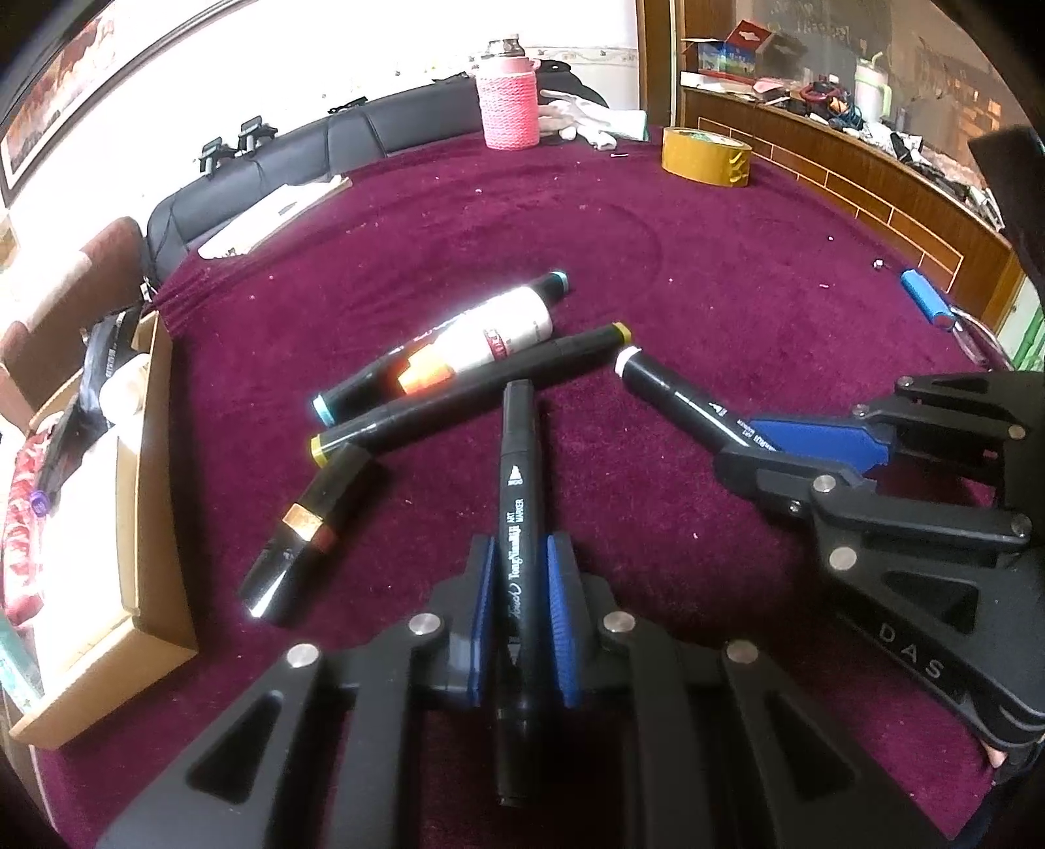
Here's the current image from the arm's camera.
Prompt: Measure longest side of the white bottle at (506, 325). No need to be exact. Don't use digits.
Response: seven centimetres

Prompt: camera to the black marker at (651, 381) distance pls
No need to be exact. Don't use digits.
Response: fifteen centimetres

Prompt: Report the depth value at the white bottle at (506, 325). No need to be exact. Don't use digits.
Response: sixteen centimetres

